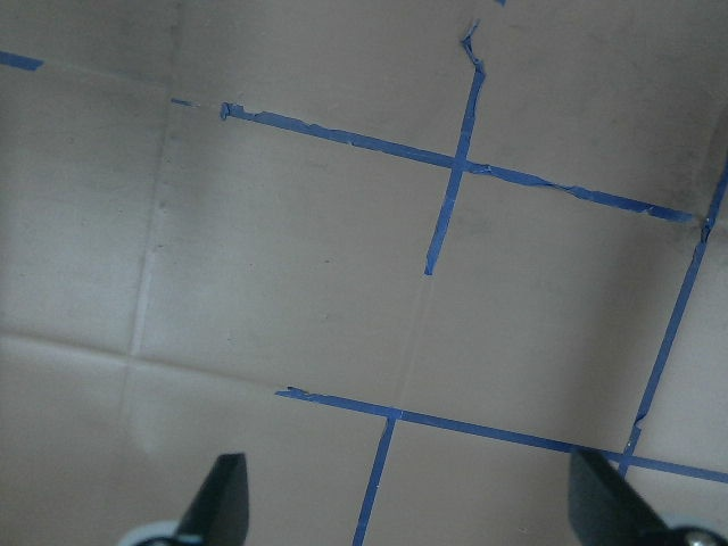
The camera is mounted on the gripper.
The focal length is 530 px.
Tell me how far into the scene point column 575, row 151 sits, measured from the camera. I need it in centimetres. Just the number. 46.0
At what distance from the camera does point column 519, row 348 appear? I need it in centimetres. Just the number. 49.2
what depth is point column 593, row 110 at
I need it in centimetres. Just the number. 45.3
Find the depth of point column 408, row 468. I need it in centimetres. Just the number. 51.2
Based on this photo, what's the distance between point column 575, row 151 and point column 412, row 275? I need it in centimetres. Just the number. 17.9
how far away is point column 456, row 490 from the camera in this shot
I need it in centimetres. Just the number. 51.8
